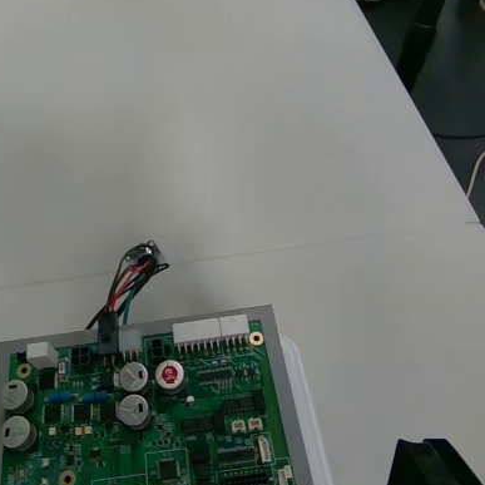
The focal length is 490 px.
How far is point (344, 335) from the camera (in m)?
0.48
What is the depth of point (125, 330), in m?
0.33
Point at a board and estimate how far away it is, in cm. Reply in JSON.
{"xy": [214, 476], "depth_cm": 28.5}
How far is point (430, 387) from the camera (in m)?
0.44
